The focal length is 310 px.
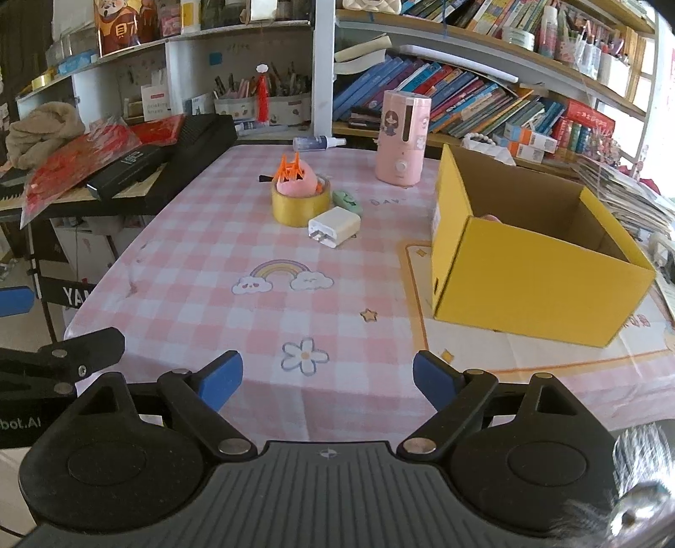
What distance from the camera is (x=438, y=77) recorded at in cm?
61.3

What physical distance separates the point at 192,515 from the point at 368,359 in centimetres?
23.6

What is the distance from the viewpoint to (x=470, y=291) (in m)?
0.263

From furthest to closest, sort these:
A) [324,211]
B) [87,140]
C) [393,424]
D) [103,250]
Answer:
[103,250], [87,140], [324,211], [393,424]

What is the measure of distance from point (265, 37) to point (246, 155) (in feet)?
1.578

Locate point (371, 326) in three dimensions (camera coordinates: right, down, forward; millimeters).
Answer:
(43, 43, 290)

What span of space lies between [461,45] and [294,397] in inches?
33.26

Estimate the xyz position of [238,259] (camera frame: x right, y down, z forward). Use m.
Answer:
(-0.101, -0.025, 0.360)

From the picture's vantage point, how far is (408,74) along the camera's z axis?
621mm

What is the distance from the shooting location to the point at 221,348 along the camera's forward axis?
263 millimetres

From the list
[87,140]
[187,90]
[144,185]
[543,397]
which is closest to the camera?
[543,397]

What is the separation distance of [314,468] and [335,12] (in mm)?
742

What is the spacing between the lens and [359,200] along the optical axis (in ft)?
1.576

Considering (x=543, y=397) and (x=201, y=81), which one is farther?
(x=201, y=81)

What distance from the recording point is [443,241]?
1.022 ft

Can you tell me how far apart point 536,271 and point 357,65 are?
60.9 centimetres

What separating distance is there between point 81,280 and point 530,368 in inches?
61.00

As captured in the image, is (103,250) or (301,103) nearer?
(301,103)

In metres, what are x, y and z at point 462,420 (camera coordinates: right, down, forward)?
(0.032, 0.033, 0.064)

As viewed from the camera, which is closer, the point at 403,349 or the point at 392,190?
the point at 403,349

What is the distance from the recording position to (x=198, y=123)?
63.6cm

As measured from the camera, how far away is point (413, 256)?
375 millimetres

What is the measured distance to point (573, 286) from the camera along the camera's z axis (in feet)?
0.734
